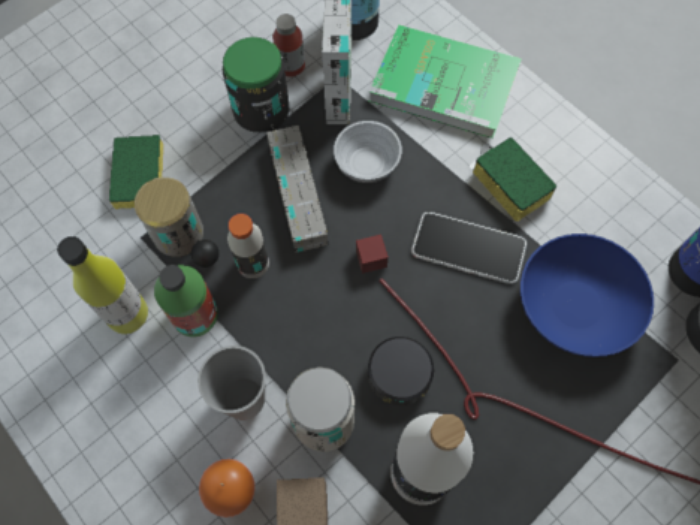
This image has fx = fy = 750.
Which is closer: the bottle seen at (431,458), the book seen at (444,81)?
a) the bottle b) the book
a) the bottle
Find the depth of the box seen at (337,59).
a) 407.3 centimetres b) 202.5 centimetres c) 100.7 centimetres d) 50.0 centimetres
c) 100.7 centimetres
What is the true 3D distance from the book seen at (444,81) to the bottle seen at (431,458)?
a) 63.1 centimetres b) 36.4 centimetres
a) 63.1 centimetres
